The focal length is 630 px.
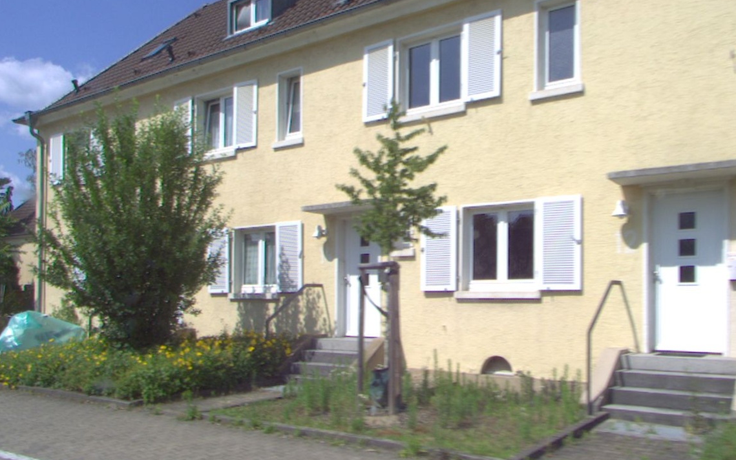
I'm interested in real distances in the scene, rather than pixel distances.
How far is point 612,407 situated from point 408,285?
4312mm

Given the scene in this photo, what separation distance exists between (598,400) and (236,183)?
9.06 meters

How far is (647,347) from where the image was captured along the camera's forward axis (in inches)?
325

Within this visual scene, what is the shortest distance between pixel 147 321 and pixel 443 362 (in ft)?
16.2

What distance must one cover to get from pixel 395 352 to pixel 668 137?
465cm

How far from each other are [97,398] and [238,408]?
2.46 m

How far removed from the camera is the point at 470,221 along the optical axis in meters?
10.4

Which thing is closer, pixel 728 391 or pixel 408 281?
pixel 728 391

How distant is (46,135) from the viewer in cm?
1915

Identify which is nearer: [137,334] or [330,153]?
[137,334]

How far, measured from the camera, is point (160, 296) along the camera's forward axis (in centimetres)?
1077

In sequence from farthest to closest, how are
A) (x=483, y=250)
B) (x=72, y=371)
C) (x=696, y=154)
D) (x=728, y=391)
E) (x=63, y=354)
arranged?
(x=483, y=250), (x=63, y=354), (x=72, y=371), (x=696, y=154), (x=728, y=391)

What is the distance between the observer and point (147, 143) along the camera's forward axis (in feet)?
40.1

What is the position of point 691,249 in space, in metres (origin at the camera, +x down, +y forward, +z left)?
(0.23, 8.20, -4.34)

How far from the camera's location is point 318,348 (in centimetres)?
1143

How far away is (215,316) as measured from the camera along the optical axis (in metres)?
13.9

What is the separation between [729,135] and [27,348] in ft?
39.3

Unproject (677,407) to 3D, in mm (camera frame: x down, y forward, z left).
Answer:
(1998, 7033, -3633)

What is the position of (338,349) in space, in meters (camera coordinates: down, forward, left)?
(2.04, 11.12, 0.52)

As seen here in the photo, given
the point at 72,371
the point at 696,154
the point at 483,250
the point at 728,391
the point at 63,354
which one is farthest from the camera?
the point at 483,250

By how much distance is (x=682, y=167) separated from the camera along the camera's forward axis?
820 cm

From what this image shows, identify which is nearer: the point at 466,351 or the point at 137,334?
the point at 466,351

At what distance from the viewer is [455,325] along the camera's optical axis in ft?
33.3
